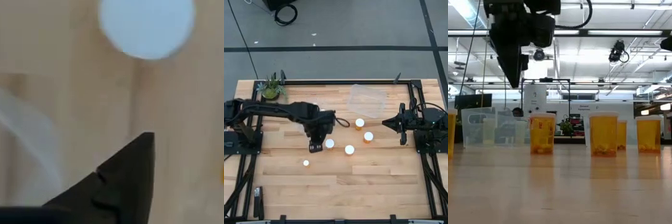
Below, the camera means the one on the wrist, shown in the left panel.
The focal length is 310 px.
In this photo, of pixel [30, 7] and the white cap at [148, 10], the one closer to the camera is the white cap at [148, 10].
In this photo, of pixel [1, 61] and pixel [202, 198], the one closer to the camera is pixel [1, 61].
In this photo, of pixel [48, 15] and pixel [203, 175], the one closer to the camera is pixel [48, 15].
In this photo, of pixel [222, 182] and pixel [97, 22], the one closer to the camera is pixel [97, 22].
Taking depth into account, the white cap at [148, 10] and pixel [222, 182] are 16.2 centimeters apart.
